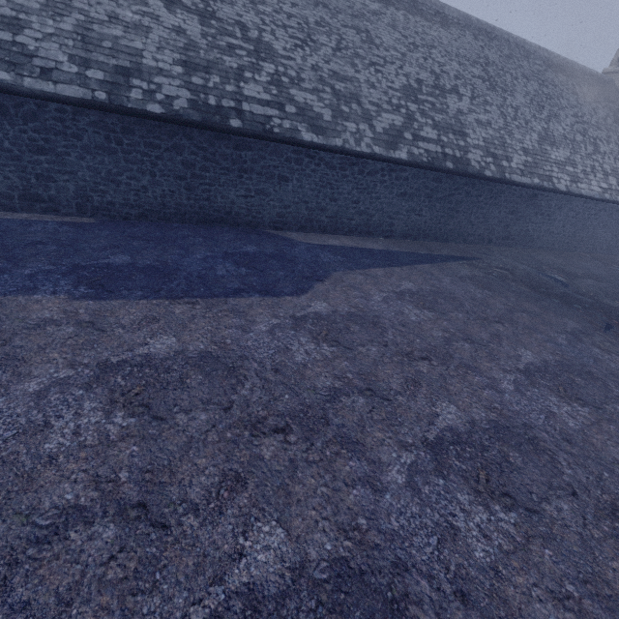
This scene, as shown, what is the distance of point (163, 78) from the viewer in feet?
26.8

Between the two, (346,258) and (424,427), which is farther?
(346,258)

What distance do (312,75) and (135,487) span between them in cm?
1206

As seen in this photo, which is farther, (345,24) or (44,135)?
(345,24)

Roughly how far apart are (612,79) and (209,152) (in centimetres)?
2642

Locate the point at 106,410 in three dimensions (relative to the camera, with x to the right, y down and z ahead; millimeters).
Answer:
(-2508, 1251, 3830)

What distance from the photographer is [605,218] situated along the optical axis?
16.7 metres

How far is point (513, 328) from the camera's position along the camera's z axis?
7.83 metres

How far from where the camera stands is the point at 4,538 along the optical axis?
2.65m

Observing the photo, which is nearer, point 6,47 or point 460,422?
point 460,422

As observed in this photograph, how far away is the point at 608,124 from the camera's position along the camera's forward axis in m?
17.7

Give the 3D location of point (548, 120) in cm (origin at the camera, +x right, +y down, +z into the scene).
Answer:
(1180, -932, 1526)

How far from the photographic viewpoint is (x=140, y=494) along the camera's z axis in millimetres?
3119

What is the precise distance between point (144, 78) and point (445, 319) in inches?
385

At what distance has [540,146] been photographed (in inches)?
566

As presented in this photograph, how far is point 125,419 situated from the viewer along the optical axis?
12.4 ft

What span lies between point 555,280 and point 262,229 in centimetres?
1141

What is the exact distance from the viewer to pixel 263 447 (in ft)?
12.5

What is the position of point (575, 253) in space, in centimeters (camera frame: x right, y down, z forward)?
(1457, -304, 1692)

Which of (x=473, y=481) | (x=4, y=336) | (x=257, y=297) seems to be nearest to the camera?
(x=473, y=481)

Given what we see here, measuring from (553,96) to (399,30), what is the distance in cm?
951

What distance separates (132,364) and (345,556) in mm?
3687

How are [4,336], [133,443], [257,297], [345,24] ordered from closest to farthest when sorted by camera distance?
[133,443] < [4,336] < [257,297] < [345,24]
